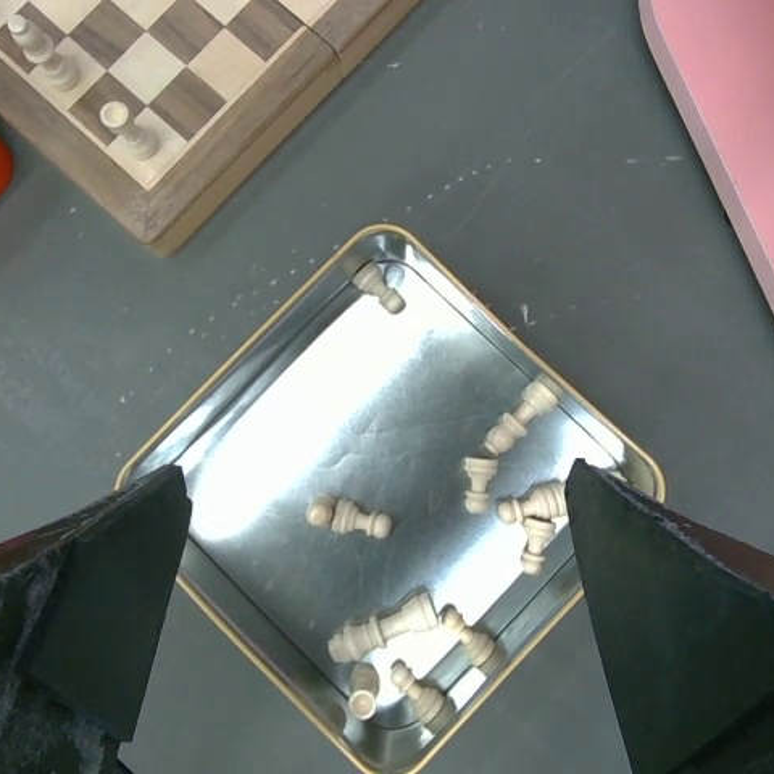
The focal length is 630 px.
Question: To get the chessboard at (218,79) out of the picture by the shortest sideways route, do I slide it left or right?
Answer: Left.

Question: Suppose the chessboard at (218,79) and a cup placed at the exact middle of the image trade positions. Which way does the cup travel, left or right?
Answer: Left.

